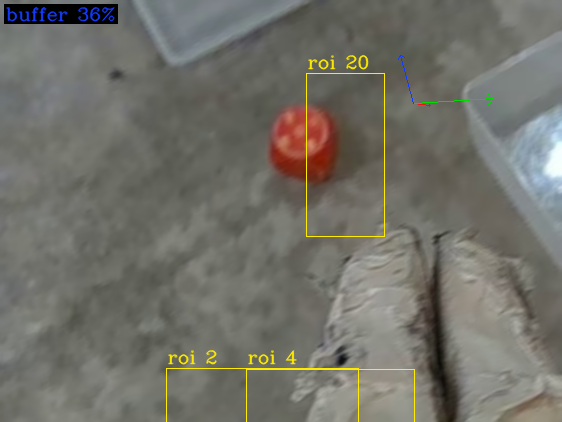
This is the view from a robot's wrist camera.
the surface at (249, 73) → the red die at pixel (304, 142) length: 125 mm
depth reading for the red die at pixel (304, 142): 679 mm
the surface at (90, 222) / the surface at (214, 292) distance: 135 mm
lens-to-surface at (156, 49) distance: 798 mm
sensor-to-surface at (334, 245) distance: 693 mm
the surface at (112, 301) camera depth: 712 mm
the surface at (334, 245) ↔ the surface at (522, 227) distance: 162 mm
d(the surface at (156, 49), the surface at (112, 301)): 247 mm
